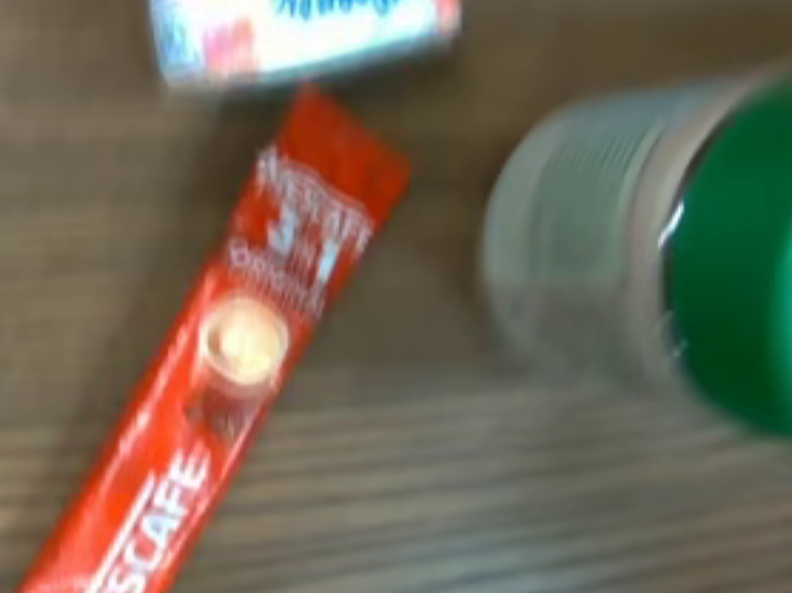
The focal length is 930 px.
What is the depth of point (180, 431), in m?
0.188
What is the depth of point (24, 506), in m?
0.187
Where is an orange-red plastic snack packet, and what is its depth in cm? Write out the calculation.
Location: (326, 186)
Opposite edges: (121, 428), (222, 486)
Span in the image = sqrt((222 - 121)^2 + (486 - 428)^2) = 116 px
Actual span: about 2.5 cm
Distance from the camera = focal length * actual span / span in the image = 930 * 2.5 / 116 = 20.0 cm
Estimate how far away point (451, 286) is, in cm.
21.2
